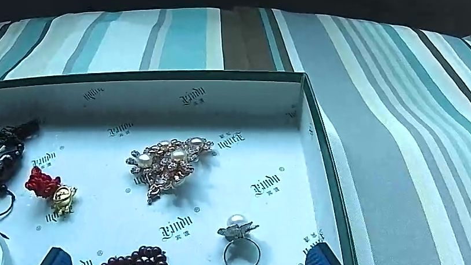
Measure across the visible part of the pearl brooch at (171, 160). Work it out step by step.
Real span: about 5.1 cm
Opposite edges: (137, 180), (207, 140)
Span in the image = sqrt((207 - 137)^2 + (180 - 140)^2) = 81 px
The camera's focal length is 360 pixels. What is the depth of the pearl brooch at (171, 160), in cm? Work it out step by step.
Depth = focal length * real span / span in the image = 360 * 5.1 / 81 = 22.7 cm
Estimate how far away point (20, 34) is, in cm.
41.7
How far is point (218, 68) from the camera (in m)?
0.315
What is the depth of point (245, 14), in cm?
40.2
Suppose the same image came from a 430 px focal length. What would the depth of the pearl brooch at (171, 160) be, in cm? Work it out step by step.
Depth = focal length * real span / span in the image = 430 * 5.1 / 81 = 27.1 cm
